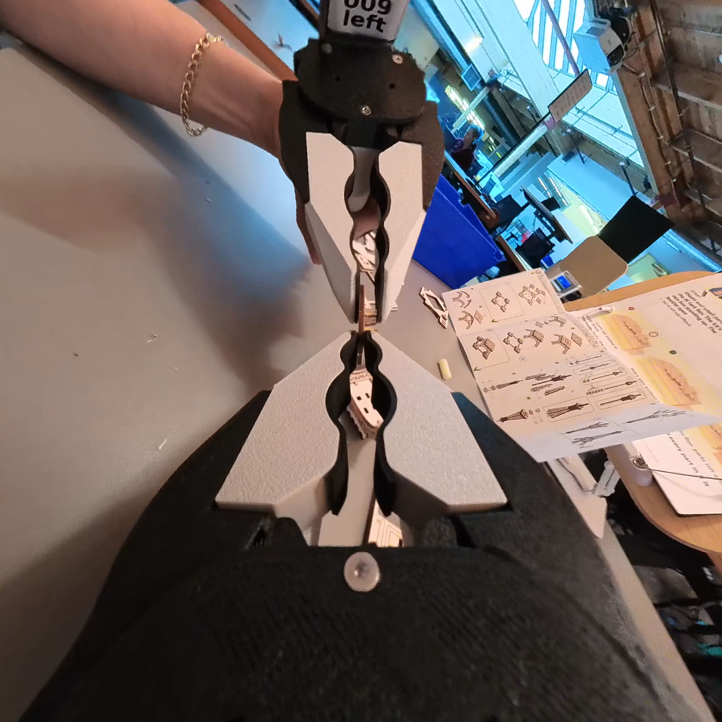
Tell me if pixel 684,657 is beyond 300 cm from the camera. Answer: No
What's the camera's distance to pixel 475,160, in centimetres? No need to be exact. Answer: 435 cm
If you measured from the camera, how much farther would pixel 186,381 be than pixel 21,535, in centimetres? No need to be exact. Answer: 6 cm
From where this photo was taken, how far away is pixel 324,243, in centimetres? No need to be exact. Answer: 16 cm
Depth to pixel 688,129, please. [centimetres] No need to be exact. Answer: 476 cm
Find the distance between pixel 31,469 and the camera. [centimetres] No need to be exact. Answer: 10 cm
